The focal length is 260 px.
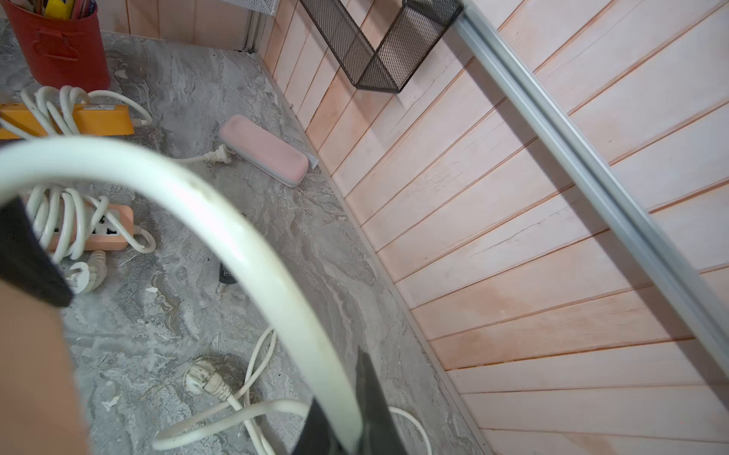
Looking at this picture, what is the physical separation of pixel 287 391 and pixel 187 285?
0.660ft

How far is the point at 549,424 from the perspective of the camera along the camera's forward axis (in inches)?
16.82

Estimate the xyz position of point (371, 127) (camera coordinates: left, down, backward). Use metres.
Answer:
(-0.045, -0.188, -0.530)

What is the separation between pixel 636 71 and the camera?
28.0cm

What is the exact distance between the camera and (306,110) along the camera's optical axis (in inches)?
25.21

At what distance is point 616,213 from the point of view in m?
0.291

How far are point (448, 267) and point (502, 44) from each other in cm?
33.6

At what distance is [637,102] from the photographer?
28.5 centimetres

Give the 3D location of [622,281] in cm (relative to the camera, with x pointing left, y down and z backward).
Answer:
(-35.6, 7.0, -33.1)

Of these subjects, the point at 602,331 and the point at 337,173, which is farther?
the point at 337,173

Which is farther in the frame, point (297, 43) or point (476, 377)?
point (297, 43)

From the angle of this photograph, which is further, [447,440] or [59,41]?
[447,440]

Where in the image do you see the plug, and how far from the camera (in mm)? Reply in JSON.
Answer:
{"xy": [205, 380], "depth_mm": 326}

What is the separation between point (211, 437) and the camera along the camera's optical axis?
1.001 feet

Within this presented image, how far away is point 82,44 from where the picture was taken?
0.359 meters

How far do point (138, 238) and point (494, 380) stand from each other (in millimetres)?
638

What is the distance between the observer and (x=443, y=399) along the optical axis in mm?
483

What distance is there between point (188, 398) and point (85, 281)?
173 mm

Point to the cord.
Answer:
(243,253)
